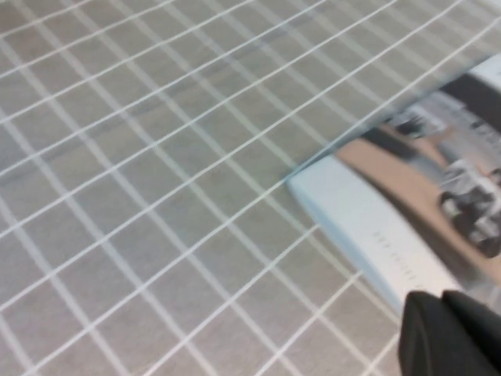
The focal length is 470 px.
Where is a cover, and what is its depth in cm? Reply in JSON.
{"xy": [404, 196], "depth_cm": 37.1}
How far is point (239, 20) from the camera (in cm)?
48.2
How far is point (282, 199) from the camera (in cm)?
37.8
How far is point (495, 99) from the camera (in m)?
0.447
